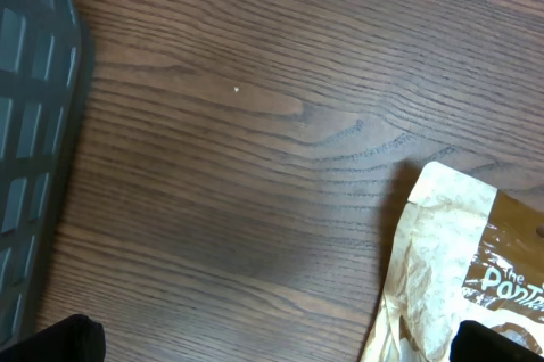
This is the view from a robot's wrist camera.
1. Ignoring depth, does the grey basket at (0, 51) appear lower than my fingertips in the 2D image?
No.
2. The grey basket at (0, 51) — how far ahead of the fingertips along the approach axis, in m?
0.078 m in the pointing direction.
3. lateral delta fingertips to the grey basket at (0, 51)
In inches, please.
4.0 in left, more or less.
